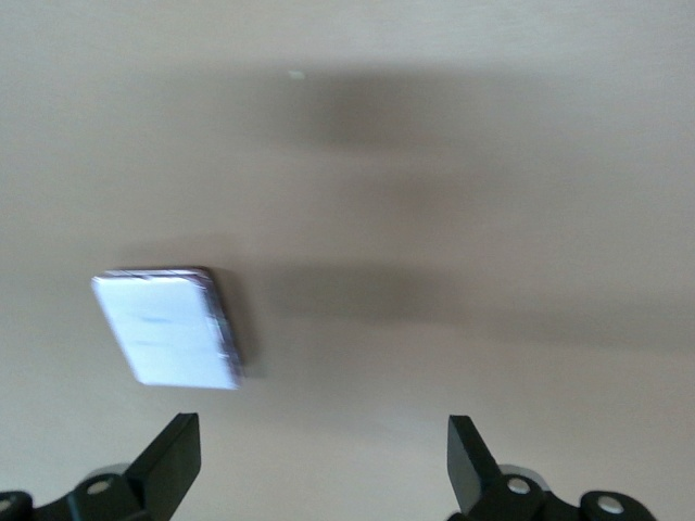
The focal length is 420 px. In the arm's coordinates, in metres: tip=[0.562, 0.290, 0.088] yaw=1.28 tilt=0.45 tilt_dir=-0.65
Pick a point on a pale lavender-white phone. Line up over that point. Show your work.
Pale lavender-white phone: at (168, 329)
Going straight down, the gripper lands at: (359, 294)
Gap right in the picture ≈ -0.118 m
Gap up in the picture ≈ -0.027 m
Picture right, in the arm's axes = (cos(yaw), sin(yaw)) = (cos(1.28), sin(1.28)) = (0.287, 0.958)
Picture up, in the arm's axes = (-sin(yaw), cos(yaw)) = (-0.958, 0.287)
Move = gap right × picture right + gap up × picture up = -0.118 × (0.287, 0.958) + (-0.027) × (-0.958, 0.287) = (-0.008, -0.121) m
Goal = tip + move = (0.562, 0.290) + (-0.008, -0.121) = (0.554, 0.169) m
Distance to move = √((-0.008)² + (-0.121)²) = 0.121 m
Lined up before the move (within 0.02 m)? 0.121 ≥ 0.02, so no
